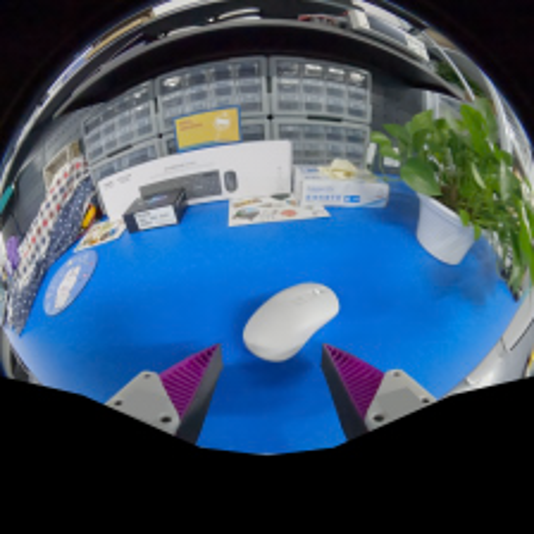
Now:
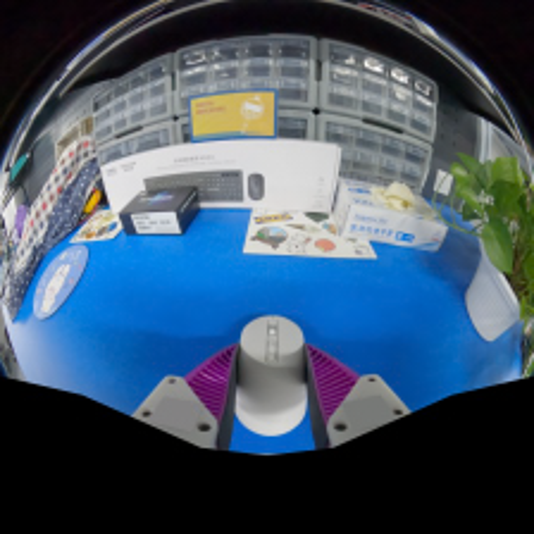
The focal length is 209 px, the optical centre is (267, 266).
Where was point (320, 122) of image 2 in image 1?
[274, 125]
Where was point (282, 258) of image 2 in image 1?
[258, 226]
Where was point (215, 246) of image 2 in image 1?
[206, 226]
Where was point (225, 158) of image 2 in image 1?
[205, 162]
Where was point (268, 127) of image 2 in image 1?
[235, 134]
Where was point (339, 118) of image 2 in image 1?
[288, 119]
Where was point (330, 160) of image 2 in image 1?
[284, 153]
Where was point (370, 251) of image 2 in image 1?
[325, 213]
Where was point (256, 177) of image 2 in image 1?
[230, 174]
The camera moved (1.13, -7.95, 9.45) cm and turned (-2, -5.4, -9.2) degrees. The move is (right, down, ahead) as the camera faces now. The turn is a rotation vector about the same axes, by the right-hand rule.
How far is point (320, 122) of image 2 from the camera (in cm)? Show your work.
Match in image 1: (274, 125)
Lens distortion: too large to triangulate
Depth ≈ 31.7 cm
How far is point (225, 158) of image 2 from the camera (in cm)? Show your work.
Match in image 1: (205, 162)
Lens distortion: too large to triangulate
Depth ≈ 32.7 cm
